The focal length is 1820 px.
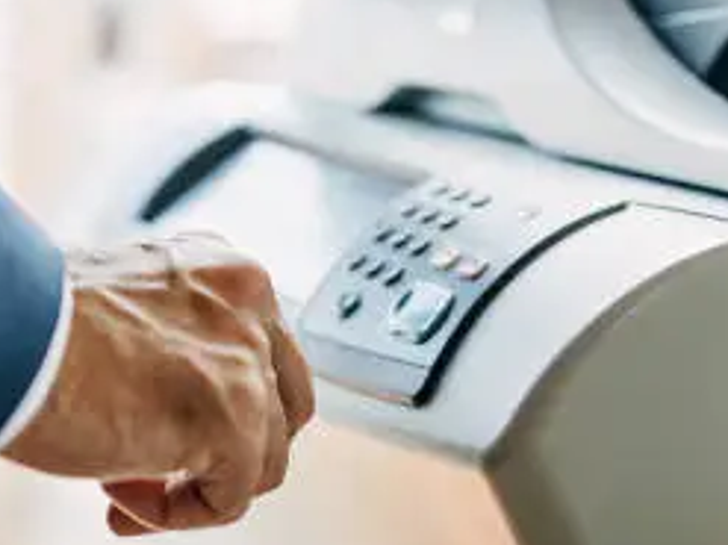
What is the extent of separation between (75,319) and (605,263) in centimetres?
23

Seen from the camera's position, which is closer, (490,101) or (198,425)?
(198,425)

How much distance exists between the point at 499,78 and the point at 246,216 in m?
0.17

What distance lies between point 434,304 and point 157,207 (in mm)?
397

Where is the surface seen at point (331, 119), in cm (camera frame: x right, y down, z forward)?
(-2, -9, 107)

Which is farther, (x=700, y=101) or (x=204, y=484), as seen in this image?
(x=700, y=101)

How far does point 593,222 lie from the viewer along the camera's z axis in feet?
2.44

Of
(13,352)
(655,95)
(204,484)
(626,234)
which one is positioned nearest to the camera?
(13,352)

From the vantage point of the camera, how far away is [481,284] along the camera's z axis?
2.41ft

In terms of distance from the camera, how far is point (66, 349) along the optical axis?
553mm

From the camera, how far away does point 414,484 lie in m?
0.75

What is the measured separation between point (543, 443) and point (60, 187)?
3.68 feet

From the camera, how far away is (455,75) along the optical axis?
963mm

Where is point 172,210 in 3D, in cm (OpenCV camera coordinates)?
(-12, -4, 110)

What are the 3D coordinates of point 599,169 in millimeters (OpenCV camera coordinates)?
(109, -48, 847)

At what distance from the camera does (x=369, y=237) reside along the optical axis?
2.72 feet

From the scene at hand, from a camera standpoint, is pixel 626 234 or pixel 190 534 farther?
pixel 190 534

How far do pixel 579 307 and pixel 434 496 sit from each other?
11 centimetres

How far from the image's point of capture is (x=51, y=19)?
1718 millimetres

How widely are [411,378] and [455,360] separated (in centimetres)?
2

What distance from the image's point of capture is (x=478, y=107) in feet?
3.25

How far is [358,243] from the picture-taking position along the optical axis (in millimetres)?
829

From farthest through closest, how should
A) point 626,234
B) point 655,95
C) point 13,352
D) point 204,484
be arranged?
point 655,95 → point 626,234 → point 204,484 → point 13,352
